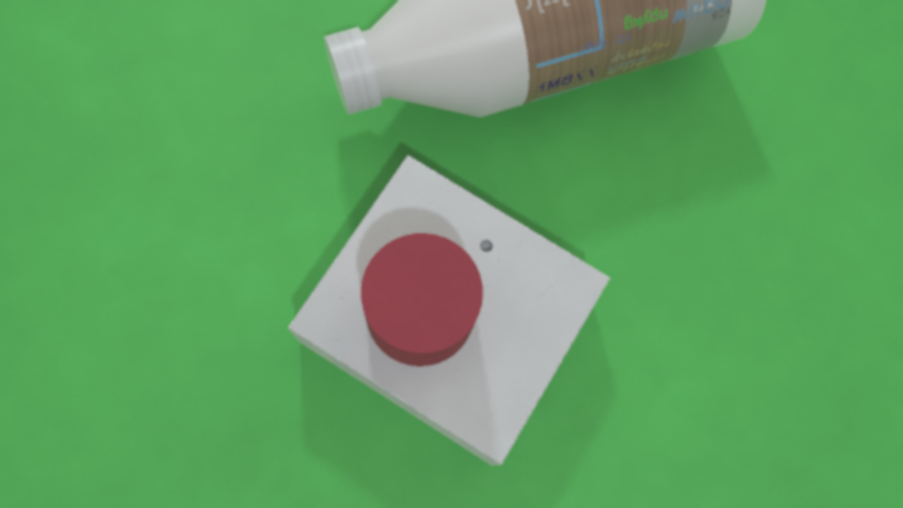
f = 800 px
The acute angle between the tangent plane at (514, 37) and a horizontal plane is 35 degrees.
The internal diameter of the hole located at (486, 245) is 5mm.
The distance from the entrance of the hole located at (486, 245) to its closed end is 4mm.
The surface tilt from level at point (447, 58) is 47 degrees.
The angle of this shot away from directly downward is 16 degrees.
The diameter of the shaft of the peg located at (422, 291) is 38mm.
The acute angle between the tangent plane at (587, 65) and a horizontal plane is 74 degrees.
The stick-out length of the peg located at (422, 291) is 33mm.
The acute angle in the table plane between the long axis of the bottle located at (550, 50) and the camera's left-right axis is 19 degrees.
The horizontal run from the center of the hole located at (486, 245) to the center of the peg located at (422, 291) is 34mm.
